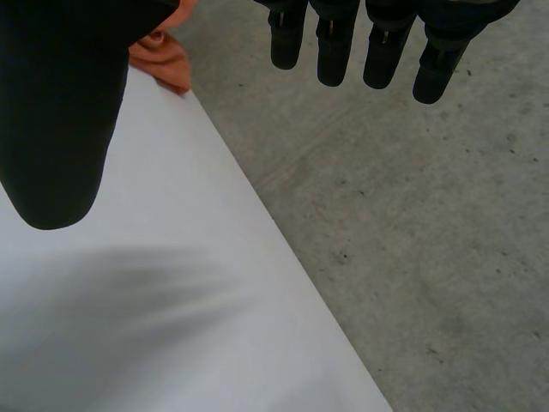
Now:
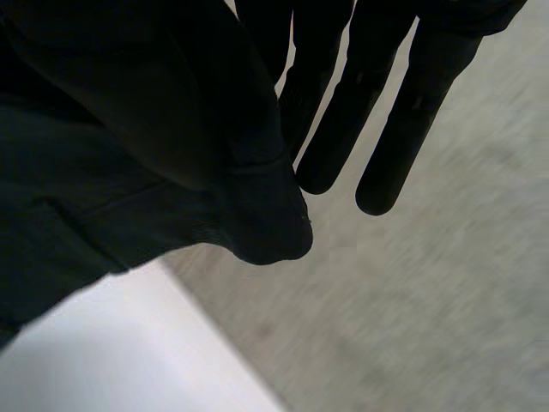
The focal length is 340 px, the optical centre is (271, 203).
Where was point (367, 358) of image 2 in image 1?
[447, 307]
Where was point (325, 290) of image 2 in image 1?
[416, 231]
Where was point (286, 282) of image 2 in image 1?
[374, 215]
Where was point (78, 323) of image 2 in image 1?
[186, 195]
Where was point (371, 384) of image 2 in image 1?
[445, 333]
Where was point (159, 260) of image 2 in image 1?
[240, 169]
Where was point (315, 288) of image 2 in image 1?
[405, 227]
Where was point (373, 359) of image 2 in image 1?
[454, 309]
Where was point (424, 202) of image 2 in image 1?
out of view
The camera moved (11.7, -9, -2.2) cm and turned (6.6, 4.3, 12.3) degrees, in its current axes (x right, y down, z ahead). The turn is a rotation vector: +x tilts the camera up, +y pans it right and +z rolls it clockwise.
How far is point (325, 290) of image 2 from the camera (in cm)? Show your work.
In image 1: (416, 231)
Lens distortion: small
With the camera's turn undone = (416, 231) rotated by (-6.6, -4.3, -12.3) degrees = (395, 241)
Disparity in x = 395 − 325 = 70 px
Pixels from centre = 395 − 271 = 124 px
Depth = (focal length × move right − pixels from centre × move ahead) ÷ disparity = (340 × 11.7 − 124 × (-2.2)) ÷ 70 = (3978 − (-272.8)) ÷ 70 = 4250.8 ÷ 70 = 60.7 cm
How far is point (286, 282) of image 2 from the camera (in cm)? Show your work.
In image 1: (374, 215)
Lens distortion: small
With the camera's turn undone = (374, 215) rotated by (-6.6, -4.3, -12.3) degrees = (352, 234)
Disparity in x = 352 − 286 = 66 px
Pixels from centre = 352 − 271 = 81 px
Depth = (focal length × move right − pixels from centre × move ahead) ÷ disparity = (340 × 11.7 − 81 × (-2.2)) ÷ 66 = (3978 − (-178.2)) ÷ 66 = 4156.2 ÷ 66 = 63.0 cm
